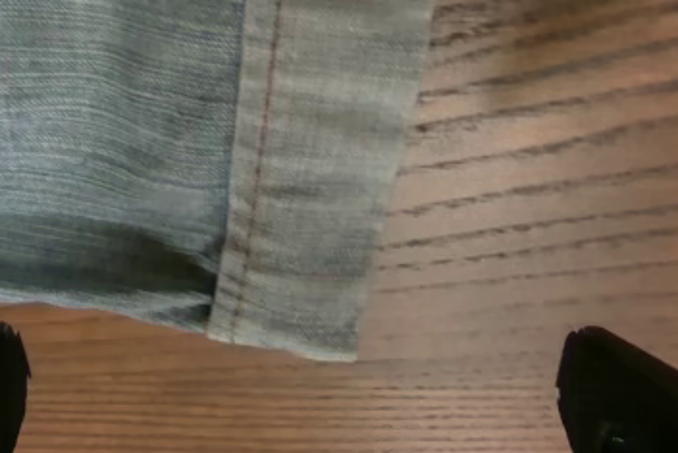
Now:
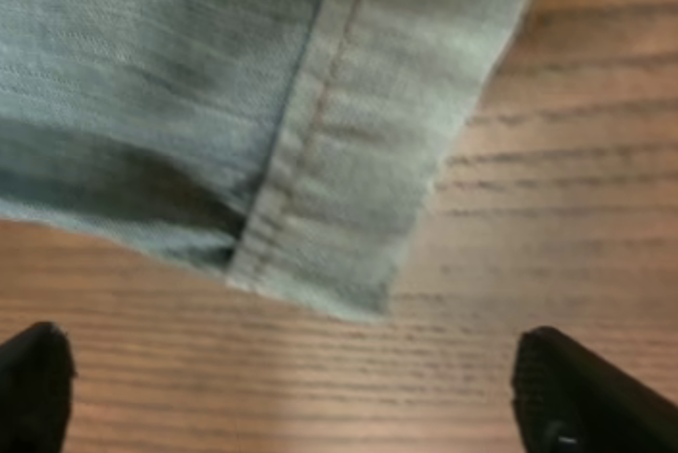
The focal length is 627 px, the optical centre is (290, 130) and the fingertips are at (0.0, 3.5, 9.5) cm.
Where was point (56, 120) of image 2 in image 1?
[43, 209]
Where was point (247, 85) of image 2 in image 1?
[191, 161]
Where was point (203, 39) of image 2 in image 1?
[146, 125]
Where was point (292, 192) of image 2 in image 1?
[249, 251]
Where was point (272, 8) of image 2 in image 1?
[199, 91]
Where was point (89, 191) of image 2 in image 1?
[77, 269]
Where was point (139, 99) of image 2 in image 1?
[107, 182]
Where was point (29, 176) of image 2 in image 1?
[25, 262]
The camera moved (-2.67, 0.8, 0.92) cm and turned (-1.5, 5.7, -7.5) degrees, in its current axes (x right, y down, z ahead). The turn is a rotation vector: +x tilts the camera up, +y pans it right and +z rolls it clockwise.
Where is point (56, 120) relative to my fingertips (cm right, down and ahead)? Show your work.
Match in image 1: (43, 209)
Lens distortion: small
With the camera's turn undone = (43, 209) rotated by (1.5, -5.7, 7.5) degrees = (-39, 157)
Disparity in x = -39 − 56 = -95 px
Pixels from centre = -39 − 290 = -329 px
Depth = (focal length × move right − pixels from centre × move ahead) ÷ disparity = (627 × (-2.67) − (-329) × 0.92) ÷ (-95) = (-1674.09 − (-302.68)) ÷ (-95) = -1371.41 ÷ (-95) = 14.4 cm
Right of the camera = (x − centre x) × depth ÷ focal length = (56 − 290) × 14.4 ÷ 627 = -5.4 cm
Down from the camera = (y − centre y) × depth ÷ focal length = (120 − 130) × 14.4 ÷ 627 = -0.2 cm
Offset = (right, down, depth) − fingertips = (-5.4, -0.2, 14.4) − (0.0, 3.5, 9.5) = (-5.4, -3.7, 4.9) cm
If I closed now, would that point be between the fingertips? no
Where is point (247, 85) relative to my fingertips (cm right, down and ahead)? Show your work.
Match in image 1: (191, 161)
Lens distortion: small
With the camera's turn undone = (191, 161) rotated by (1.5, -5.7, 7.5) degrees = (124, 127)
Disparity in x = 124 − 247 = -123 px
Pixels from centre = 124 − 290 = -166 px
Depth = (focal length × move right − pixels from centre × move ahead) ÷ disparity = (627 × (-2.67) − (-166) × 0.92) ÷ (-123) = (-1674.09 − (-152.72)) ÷ (-123) = -1521.37 ÷ (-123) = 12.4 cm
Right of the camera = (x − centre x) × depth ÷ focal length = (247 − 290) × 12.4 ÷ 627 = -0.9 cm
Down from the camera = (y − centre y) × depth ÷ focal length = (85 − 130) × 12.4 ÷ 627 = -0.9 cm
Offset = (right, down, depth) − fingertips = (-0.9, -0.9, 12.4) − (0.0, 3.5, 9.5) = (-0.9, -4.4, 2.9) cm
If I closed now, would that point be between the fingertips? no
